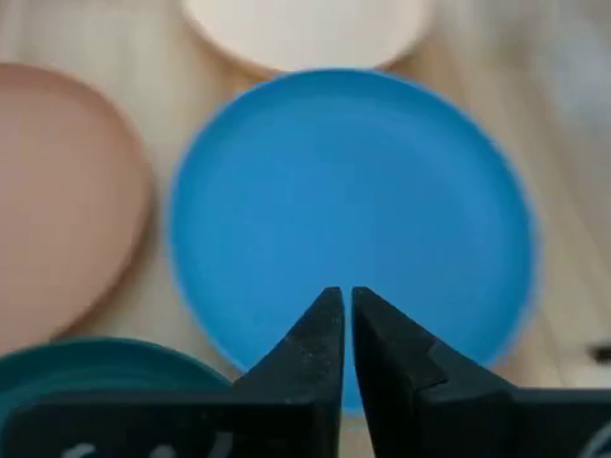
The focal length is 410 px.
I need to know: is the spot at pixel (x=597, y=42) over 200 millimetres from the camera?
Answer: yes
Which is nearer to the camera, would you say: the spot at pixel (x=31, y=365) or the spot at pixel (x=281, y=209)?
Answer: the spot at pixel (x=31, y=365)
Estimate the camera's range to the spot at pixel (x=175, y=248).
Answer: 212 millimetres
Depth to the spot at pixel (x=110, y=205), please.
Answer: 242 millimetres
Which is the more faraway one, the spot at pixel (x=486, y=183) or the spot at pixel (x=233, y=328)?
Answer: the spot at pixel (x=486, y=183)
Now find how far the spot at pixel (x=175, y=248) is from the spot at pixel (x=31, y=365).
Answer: 80 millimetres
